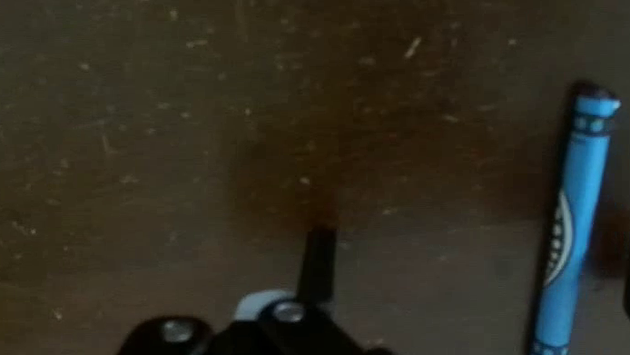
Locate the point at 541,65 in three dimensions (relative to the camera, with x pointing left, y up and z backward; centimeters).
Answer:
(-5.2, 2.5, -14.9)

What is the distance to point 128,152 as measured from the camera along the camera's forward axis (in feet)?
0.513

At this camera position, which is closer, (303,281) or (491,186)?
(303,281)

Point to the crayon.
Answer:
(571, 235)

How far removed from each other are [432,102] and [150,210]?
71mm

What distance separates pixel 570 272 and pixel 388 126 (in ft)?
0.192

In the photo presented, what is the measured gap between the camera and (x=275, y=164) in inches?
6.17

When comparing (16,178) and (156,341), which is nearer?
(156,341)

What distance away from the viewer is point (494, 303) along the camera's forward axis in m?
0.168

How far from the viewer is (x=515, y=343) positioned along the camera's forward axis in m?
0.171

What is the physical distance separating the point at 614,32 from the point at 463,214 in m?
0.054

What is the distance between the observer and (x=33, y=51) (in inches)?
5.91

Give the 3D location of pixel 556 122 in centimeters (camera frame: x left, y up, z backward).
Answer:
(-5.6, 1.3, -15.3)

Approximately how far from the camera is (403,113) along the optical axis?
0.153 m

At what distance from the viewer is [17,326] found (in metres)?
0.171

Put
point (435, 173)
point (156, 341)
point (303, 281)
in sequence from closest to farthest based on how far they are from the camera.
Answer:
point (156, 341)
point (303, 281)
point (435, 173)

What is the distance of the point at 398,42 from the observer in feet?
0.484

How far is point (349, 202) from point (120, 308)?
63 millimetres
